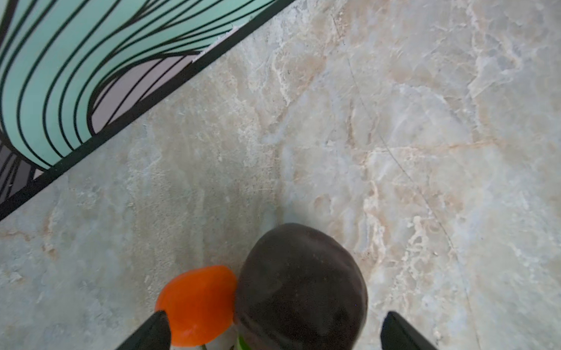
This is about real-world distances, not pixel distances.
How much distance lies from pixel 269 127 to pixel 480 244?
141mm

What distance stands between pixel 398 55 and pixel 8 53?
23.8cm

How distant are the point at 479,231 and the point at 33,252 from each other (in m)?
0.294

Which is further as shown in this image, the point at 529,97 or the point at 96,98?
the point at 96,98

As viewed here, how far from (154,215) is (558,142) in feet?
0.828

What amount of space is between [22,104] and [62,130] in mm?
31

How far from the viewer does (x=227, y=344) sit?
0.485 feet

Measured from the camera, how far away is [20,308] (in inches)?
6.68

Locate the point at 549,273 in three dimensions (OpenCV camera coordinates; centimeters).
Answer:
(14.3, 4.9, 13.7)

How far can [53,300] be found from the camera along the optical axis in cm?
16.8

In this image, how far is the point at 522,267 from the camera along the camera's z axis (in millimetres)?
139

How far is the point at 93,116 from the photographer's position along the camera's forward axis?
0.658 feet

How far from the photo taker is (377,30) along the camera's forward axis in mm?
180

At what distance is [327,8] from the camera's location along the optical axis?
189 millimetres

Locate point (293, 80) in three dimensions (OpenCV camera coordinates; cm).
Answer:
(0.9, -6.2, 18.0)

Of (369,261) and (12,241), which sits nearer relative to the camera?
(369,261)

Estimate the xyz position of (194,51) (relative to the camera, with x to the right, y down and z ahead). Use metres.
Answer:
(-0.070, -0.093, 0.204)

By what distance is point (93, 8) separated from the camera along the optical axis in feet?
0.494

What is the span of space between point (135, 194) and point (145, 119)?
0.053m

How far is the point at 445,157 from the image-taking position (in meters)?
0.156

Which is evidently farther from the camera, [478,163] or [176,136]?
[176,136]
